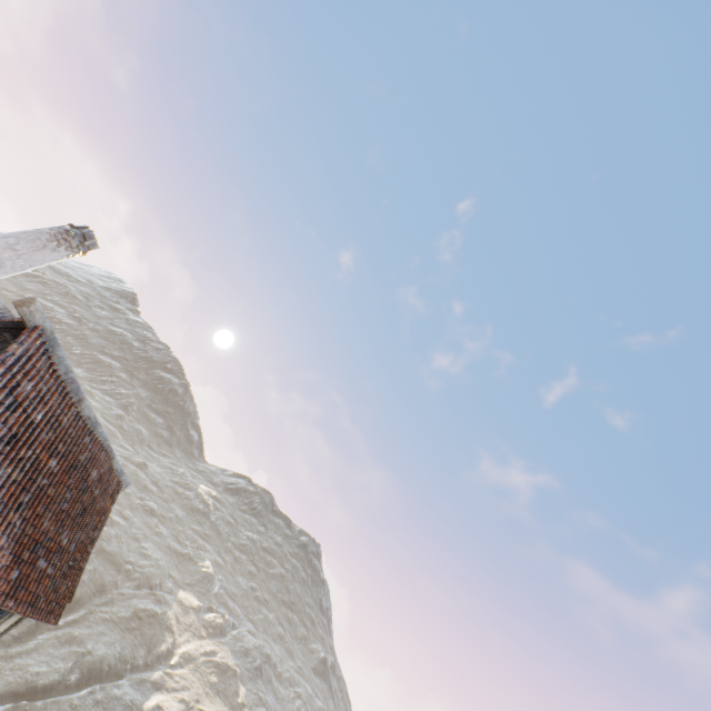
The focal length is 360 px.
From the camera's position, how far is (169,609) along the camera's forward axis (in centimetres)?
4044

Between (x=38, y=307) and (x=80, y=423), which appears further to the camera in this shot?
(x=80, y=423)

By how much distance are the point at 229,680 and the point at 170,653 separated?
326 inches

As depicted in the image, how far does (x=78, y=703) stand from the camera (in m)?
24.1

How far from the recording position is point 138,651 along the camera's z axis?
32312 millimetres

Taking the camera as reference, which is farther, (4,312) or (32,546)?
(4,312)

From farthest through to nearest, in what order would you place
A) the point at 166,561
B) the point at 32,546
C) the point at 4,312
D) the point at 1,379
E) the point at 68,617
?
the point at 166,561
the point at 68,617
the point at 4,312
the point at 32,546
the point at 1,379

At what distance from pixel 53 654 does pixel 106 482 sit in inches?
1062

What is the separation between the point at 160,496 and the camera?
6406 centimetres

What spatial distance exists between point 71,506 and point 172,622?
41871mm

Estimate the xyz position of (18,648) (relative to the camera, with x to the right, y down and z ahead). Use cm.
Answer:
(-2297, 1994, 2422)

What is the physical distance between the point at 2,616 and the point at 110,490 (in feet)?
11.8

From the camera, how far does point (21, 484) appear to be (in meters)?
6.98

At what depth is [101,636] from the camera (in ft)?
98.5

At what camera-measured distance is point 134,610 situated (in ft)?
117

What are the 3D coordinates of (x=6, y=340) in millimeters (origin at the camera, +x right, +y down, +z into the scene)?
(-6388, -274, 6500)

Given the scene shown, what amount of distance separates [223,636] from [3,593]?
53.2 meters

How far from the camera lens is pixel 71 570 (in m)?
9.55

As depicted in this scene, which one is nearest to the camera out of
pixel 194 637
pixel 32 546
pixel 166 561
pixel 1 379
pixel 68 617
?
pixel 1 379

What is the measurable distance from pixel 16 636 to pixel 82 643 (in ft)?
16.8

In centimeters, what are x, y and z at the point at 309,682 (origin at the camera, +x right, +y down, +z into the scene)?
(-811, 5758, 6256)

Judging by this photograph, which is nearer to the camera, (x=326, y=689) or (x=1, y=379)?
(x=1, y=379)

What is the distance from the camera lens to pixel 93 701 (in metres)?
25.0
